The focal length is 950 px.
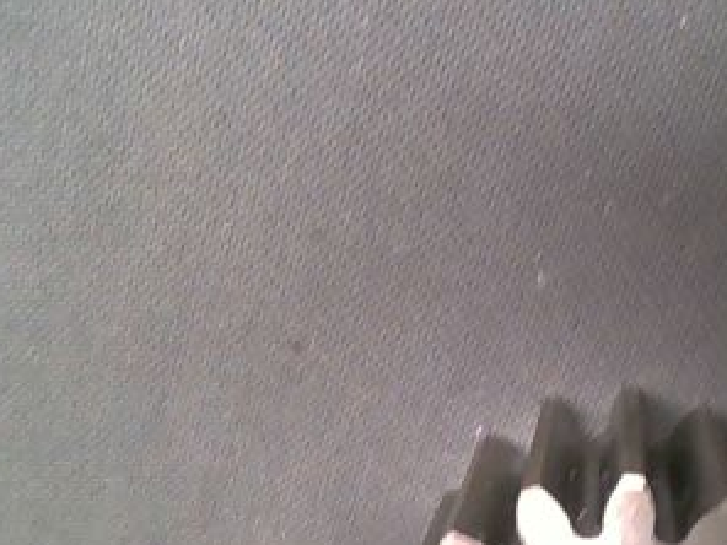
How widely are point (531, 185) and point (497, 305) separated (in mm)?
13

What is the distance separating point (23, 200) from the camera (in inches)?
4.56

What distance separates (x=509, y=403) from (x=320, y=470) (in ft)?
0.080

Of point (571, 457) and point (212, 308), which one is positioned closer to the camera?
point (571, 457)

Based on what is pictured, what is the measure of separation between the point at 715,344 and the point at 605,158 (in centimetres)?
2.3

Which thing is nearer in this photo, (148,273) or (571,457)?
(571,457)

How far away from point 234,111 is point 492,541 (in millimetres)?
54

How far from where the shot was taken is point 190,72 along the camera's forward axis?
0.108 m

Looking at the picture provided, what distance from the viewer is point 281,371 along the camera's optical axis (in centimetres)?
11.1

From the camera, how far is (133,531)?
120mm

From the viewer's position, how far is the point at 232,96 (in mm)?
107

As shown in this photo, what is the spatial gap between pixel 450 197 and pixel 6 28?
0.051m

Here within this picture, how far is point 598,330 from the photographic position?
3.93 inches

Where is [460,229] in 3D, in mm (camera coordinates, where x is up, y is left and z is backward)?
(5, -10, -102)

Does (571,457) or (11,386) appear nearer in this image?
(571,457)

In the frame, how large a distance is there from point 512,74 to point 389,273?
0.081ft

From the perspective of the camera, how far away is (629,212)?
97 mm

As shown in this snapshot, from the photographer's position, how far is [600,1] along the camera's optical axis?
0.312 ft

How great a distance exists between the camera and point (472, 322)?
104 mm

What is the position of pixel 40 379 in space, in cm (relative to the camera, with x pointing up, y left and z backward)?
(-1.3, 3.8, -11.9)

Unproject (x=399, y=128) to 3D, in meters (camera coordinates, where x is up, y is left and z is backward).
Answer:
(0.015, -0.004, -0.103)
